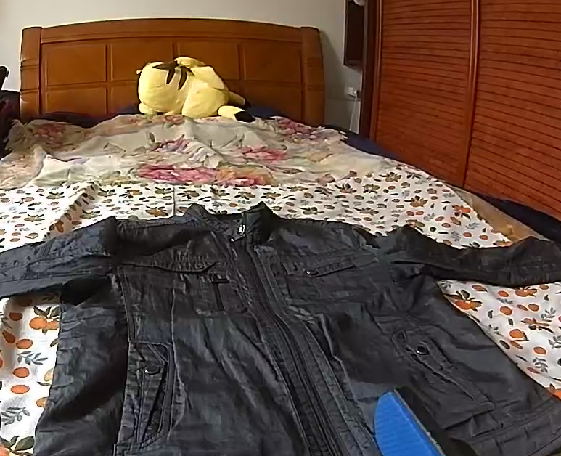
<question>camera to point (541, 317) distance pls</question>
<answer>Around 0.6 meters.</answer>
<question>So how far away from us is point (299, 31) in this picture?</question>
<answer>Around 2.1 meters.</answer>
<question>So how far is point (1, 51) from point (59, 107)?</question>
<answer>Around 0.4 meters.</answer>
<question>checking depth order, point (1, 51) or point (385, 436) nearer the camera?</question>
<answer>Point (385, 436).</answer>
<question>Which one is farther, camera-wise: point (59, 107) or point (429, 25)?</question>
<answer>Point (59, 107).</answer>
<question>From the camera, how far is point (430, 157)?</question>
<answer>Around 1.5 meters.</answer>
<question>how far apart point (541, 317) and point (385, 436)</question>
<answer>Around 0.6 meters.</answer>
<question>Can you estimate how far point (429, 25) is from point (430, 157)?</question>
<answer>Around 0.5 meters.</answer>
